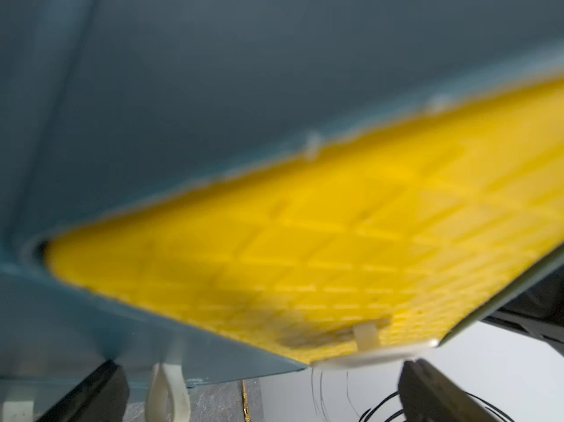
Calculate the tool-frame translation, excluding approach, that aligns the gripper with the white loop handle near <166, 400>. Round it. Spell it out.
Three centimetres to the left, two centimetres down

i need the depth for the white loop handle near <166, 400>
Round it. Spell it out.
Ten centimetres

